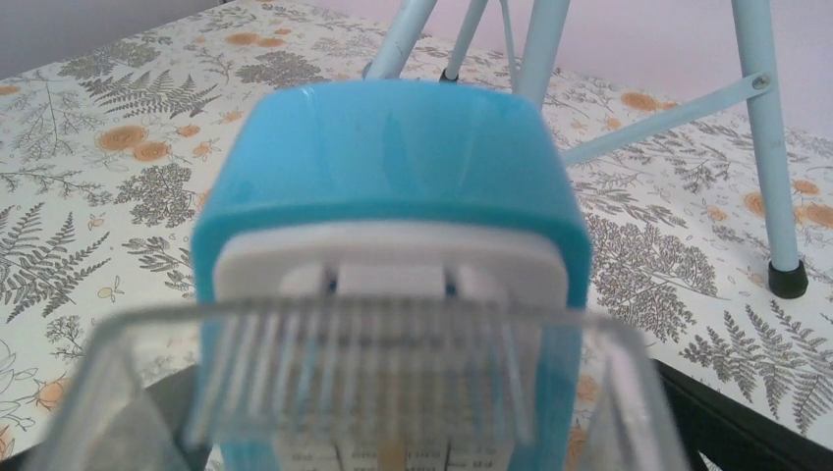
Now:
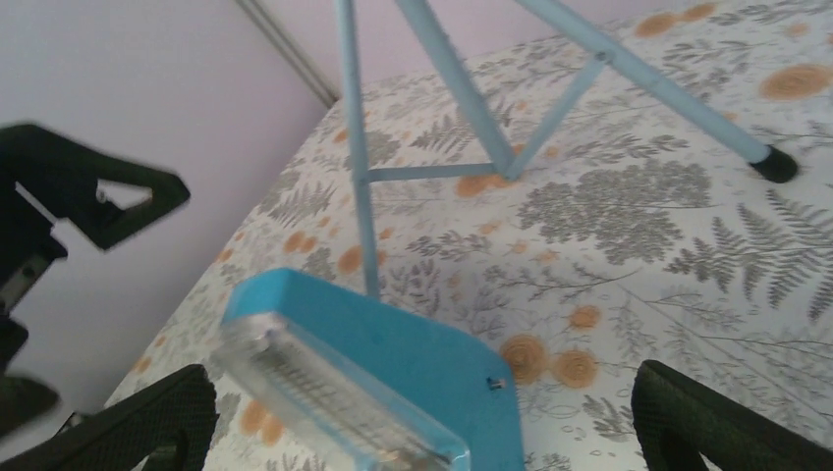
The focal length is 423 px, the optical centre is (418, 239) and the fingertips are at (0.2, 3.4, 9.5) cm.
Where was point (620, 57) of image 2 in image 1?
[772, 92]
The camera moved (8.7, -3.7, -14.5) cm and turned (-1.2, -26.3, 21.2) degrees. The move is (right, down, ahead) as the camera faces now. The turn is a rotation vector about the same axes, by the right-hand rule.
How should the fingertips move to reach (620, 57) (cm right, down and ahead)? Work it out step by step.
Same point in image 1: (772, 92)
Lens distortion: small
Corrected for the turn = (772, 92) rotated by (1.2, 26.3, -21.2) degrees = (1183, -307)
Parallax in x = 1183 - 620 = 563 px
Pixels from centre = 1183 - 418 = 765 px
Depth = (focal length * move right - pixels from centre * move ahead) / parallax = (423 * 8.7 - 765 * (-14.5)) / 563 = (3680.1 - (-11092.5)) / 563 = 14772.6 / 563 = 26.2 cm
Right of the camera ≈ 12.7 cm
Down from the camera ≈ -11.4 cm
Offset = (right, down, depth) - fingertips = (12.7, -11.4, 26.2) - (0.2, 3.4, 9.5) = (12.5, -14.8, 16.7) cm
Would the fingertips close on that exact spot? no
